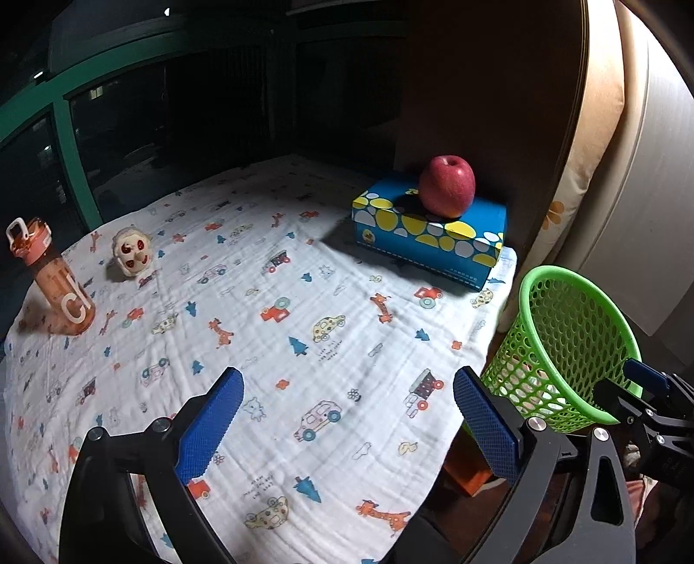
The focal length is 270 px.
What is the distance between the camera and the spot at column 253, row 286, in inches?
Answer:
14.8 in
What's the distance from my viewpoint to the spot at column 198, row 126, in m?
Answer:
0.526 m
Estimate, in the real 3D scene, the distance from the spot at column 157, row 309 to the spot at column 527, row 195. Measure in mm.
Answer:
630 mm
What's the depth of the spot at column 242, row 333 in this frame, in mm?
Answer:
318 mm
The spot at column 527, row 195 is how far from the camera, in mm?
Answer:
354 mm
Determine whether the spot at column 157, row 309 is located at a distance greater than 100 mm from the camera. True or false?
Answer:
True
